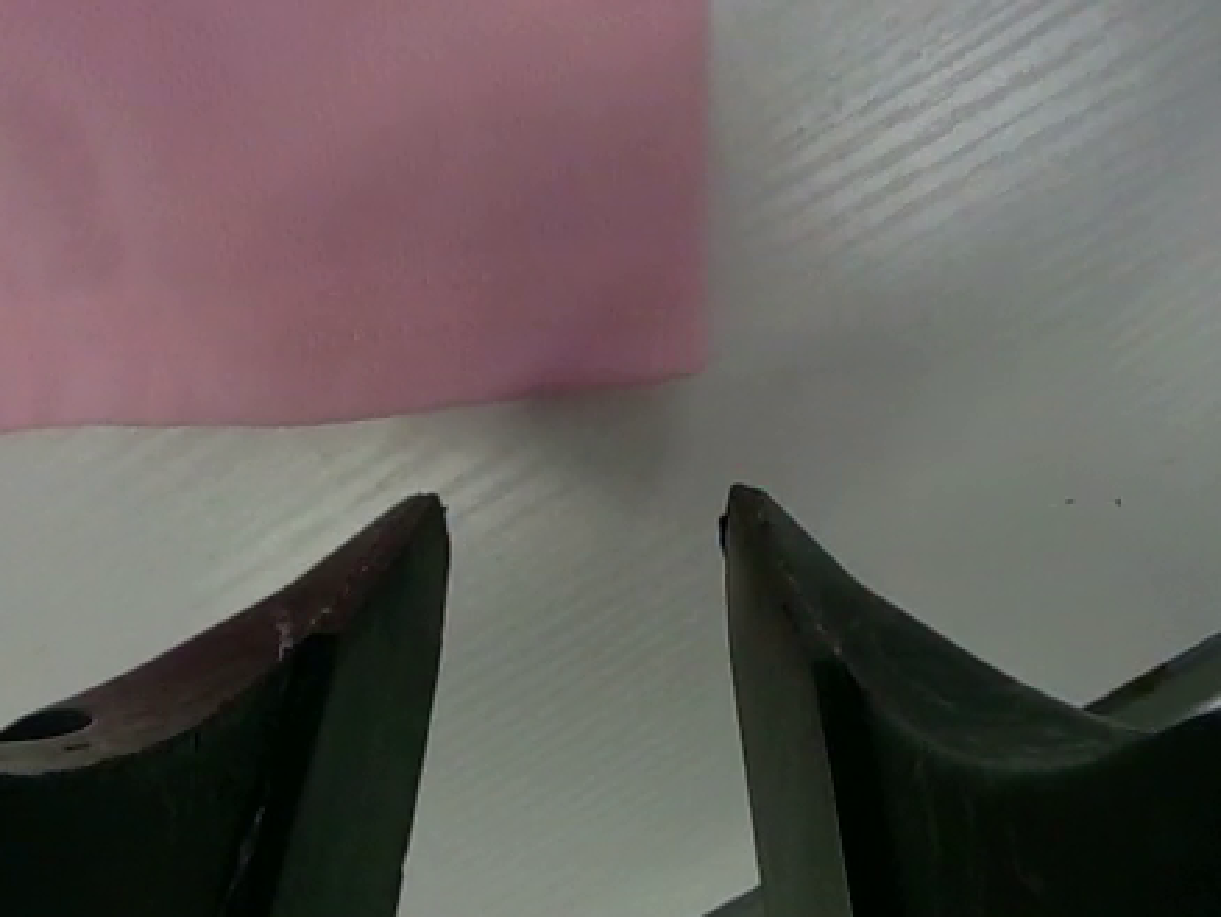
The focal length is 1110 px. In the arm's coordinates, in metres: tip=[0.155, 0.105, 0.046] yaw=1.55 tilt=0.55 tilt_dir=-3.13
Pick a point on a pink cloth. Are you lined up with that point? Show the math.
Pink cloth: at (207, 59)
Spot straight below the gripper: (594, 455)
Offset right in the image ≈ -0.051 m
Offset up in the image ≈ 0.061 m
Image right, in the arm's axes = (cos(yaw), sin(yaw)) = (cos(1.55), sin(1.55)) = (0.021, 1.000)
Image up, in the arm's axes = (-sin(yaw), cos(yaw)) = (-1.000, 0.021)
Move = offset right × image right + offset up × image up = -0.051 × (0.021, 1.000) + 0.061 × (-1.000, 0.021) = (-0.062, -0.050) m
Target = tip + move = (0.155, 0.105) + (-0.062, -0.050) = (0.093, 0.055) m
Length of the move = √((-0.062)² + (-0.050)²) = 0.080 m
Lined up (within 0.02 m)? 0.080 ≥ 0.02, so no
